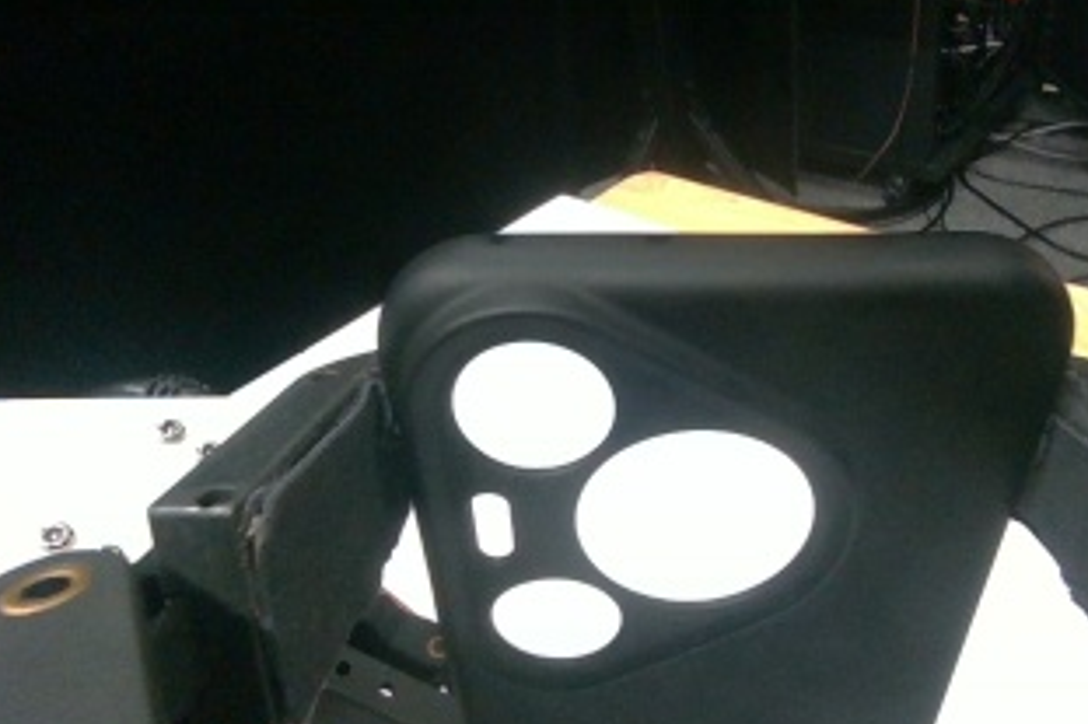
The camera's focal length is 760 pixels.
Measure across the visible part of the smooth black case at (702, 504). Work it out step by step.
Real size: about 7.0 cm
Endpoints: (419, 506), (1013, 502)
Apparent size = sqrt((1013 - 419)^2 + (506 - 502)^2) = 594 px
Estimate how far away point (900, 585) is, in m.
0.094
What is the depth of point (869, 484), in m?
0.087
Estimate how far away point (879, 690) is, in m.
0.102
